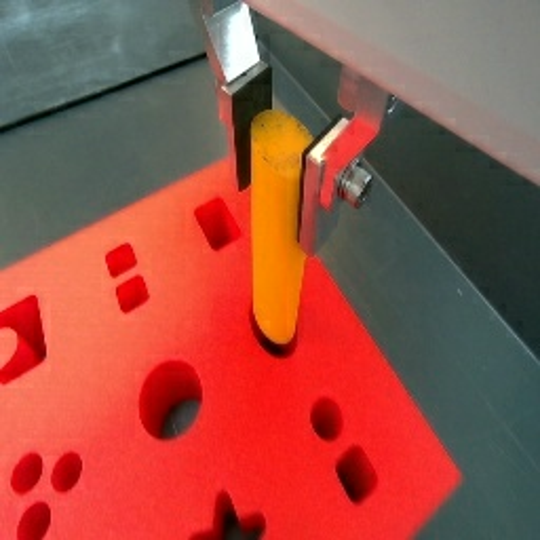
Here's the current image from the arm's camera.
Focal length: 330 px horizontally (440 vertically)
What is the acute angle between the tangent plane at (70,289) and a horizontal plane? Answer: 1 deg.
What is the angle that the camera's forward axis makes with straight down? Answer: 35 deg.
